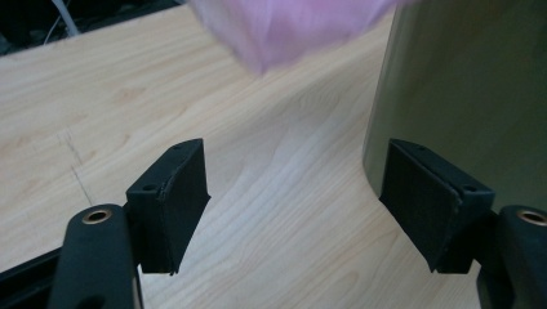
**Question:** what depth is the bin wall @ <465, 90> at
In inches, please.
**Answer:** Its depth is about 5.5 in.

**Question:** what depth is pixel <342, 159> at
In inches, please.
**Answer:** Its depth is about 10.0 in.

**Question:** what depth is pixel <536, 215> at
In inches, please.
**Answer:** Its depth is about 2.5 in.

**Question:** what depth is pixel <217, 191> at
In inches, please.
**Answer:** Its depth is about 9.1 in.

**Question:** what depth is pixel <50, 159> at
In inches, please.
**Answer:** Its depth is about 9.8 in.

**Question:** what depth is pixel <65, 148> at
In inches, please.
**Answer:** Its depth is about 10.1 in.

